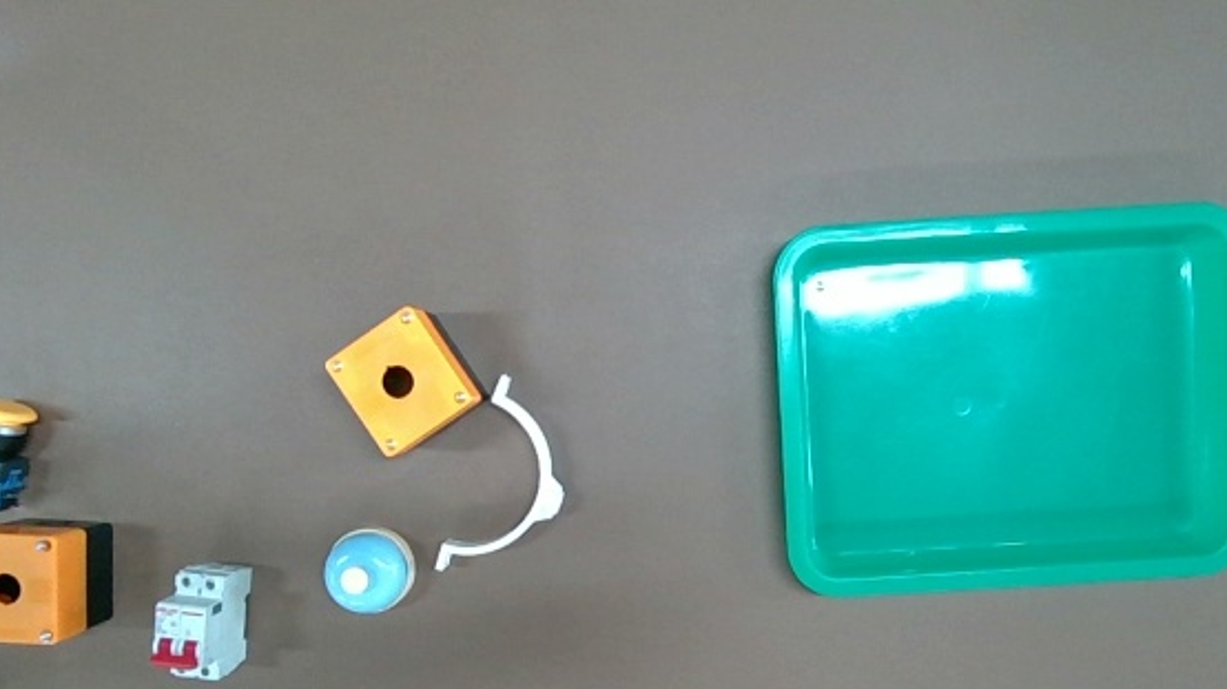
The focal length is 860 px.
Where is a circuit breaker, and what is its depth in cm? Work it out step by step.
Location: (202, 623)
Edges: (197, 678), (204, 565)
Apparent size = sqrt((204 - 197)^2 + (678 - 565)^2) = 113 px
True size ≈ 8.0 cm
Distance = focal length * true size / apparent size = 860 * 8.0 / 113 = 60.9 cm
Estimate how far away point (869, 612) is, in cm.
64.5
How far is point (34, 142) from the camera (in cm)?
63.0
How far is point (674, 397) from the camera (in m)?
0.636
